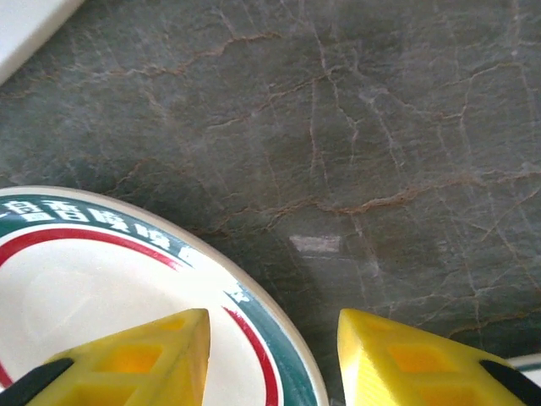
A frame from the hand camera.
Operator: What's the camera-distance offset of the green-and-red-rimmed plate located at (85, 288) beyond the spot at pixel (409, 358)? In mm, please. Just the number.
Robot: 61
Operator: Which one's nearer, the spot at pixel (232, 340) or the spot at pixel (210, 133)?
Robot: spot at pixel (210, 133)
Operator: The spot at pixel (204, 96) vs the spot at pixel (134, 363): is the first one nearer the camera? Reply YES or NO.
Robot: NO
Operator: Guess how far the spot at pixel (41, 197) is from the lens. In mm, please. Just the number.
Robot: 104
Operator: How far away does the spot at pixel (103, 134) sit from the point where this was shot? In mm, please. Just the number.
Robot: 110
